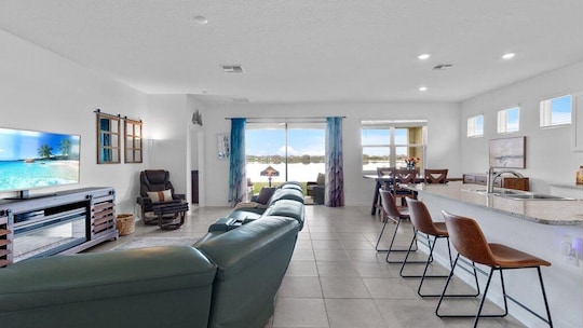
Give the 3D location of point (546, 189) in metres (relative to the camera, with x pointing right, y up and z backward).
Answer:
(4.18, -0.41, -4.84)

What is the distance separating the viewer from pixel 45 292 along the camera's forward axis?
1.04 metres

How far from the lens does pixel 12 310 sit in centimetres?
103

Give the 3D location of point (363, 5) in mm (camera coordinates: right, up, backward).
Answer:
(641, 1413, -2631)

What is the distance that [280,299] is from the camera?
2.63 metres

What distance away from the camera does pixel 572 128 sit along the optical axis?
419 cm

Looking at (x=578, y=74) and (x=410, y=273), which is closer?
(x=410, y=273)

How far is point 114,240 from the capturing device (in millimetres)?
4486

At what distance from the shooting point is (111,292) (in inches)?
44.0

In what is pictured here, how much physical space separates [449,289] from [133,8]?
3.90 meters

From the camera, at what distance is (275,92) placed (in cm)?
616

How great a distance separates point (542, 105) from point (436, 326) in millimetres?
4769

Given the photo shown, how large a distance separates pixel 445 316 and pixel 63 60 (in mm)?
5298

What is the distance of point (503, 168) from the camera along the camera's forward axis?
5.87 metres

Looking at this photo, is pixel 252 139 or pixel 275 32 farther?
pixel 252 139

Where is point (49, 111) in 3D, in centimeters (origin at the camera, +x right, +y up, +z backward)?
(-312, 68, -384)

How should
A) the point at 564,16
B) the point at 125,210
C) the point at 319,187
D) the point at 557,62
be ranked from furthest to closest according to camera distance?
the point at 319,187 → the point at 125,210 → the point at 557,62 → the point at 564,16

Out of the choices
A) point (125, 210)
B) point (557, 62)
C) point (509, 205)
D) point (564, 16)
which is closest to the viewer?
point (509, 205)

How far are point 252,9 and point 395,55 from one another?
218 cm

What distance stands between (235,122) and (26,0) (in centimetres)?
499

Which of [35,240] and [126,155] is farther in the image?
[126,155]

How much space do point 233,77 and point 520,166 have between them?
5407mm

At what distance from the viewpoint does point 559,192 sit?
427 cm
